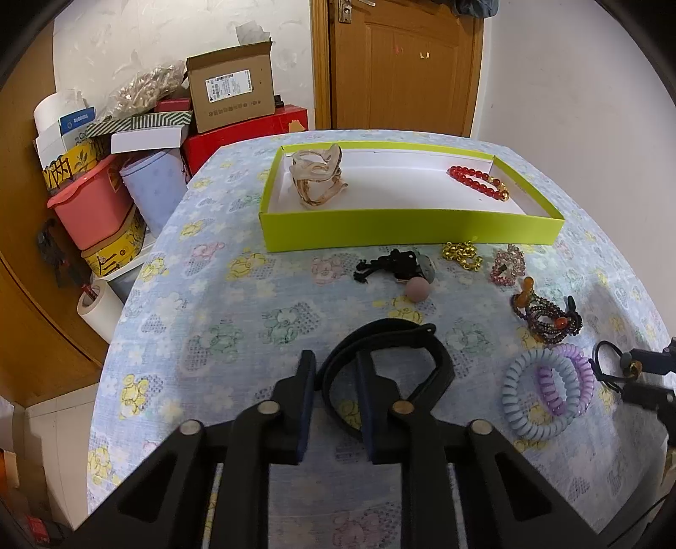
How far are point x=234, y=471 and point x=127, y=291 from each other (cm)? A rough figure will do. Write numbers in words.
Answer: eighty-nine centimetres
Would you say point x=354, y=479 or point x=156, y=461 is farther from the camera?
Answer: point x=354, y=479
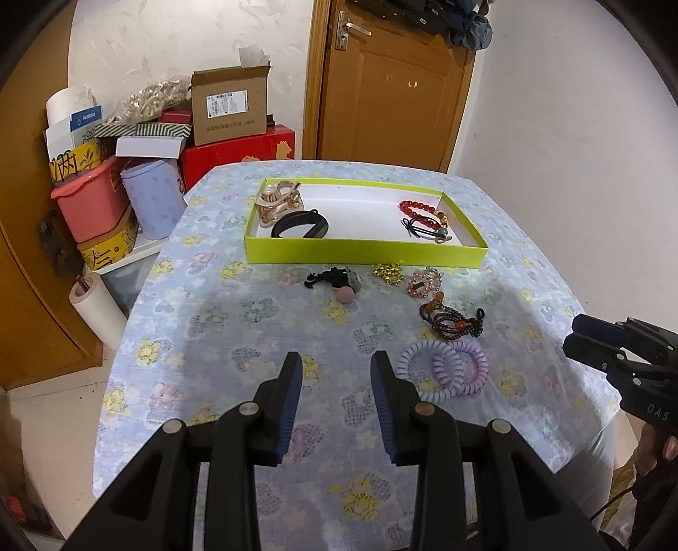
How far are point x=345, y=471 and point x=399, y=374 from each other (cm)? A rough figure will do. Write numbers in words.
Answer: eight centimetres
Would you say point x=188, y=171 or point x=478, y=235 is farther from the camera?
Answer: point x=188, y=171
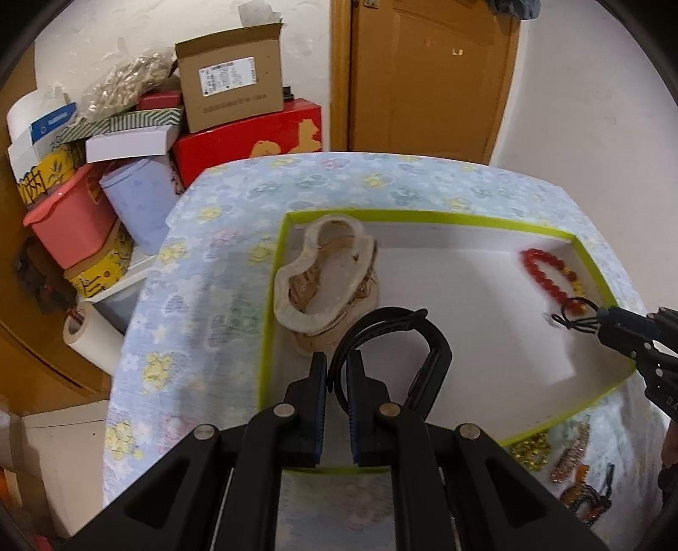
How far are point x=307, y=373 and point x=329, y=474 from each other (cm)? A rough figure will do. Write numbers in words.
Answer: five centimetres
Would you say point x=357, y=387 or point x=359, y=97 is farther from the camera?
Answer: point x=359, y=97
